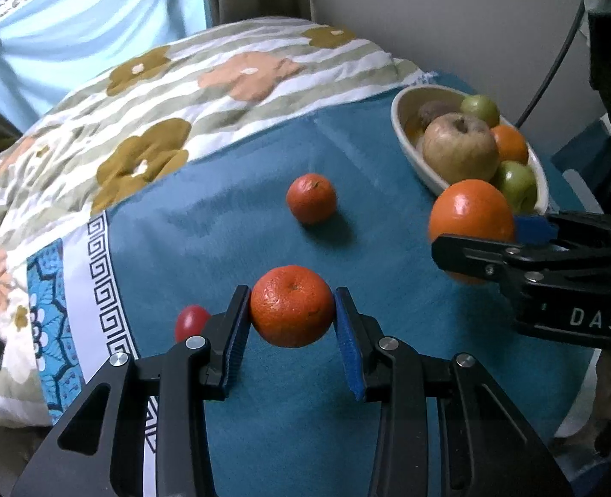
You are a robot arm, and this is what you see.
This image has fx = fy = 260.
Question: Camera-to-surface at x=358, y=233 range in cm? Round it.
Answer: 20 cm

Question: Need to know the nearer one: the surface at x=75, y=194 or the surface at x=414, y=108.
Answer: The surface at x=414, y=108

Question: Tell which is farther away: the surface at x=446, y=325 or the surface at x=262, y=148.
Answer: The surface at x=262, y=148

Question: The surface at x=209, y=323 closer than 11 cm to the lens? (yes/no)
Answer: Yes

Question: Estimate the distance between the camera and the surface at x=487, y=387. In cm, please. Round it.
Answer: 5 cm

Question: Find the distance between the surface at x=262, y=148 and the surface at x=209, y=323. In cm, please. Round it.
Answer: 19 cm

